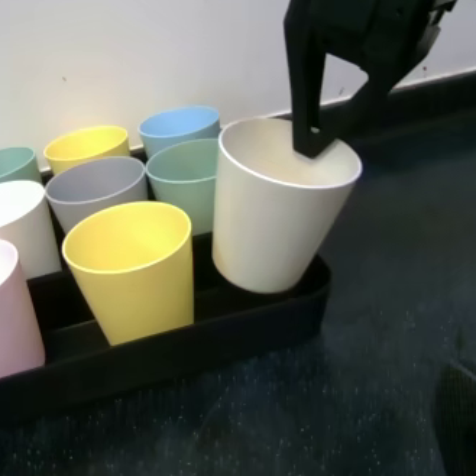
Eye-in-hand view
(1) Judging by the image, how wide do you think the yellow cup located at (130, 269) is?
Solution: 6.6 centimetres.
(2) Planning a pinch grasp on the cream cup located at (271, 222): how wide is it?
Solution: 6.6 centimetres.
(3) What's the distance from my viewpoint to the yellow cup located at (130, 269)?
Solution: 24.3 centimetres.
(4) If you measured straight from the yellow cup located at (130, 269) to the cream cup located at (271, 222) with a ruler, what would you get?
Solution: 7.6 centimetres.
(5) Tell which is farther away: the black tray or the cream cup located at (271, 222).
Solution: The black tray.
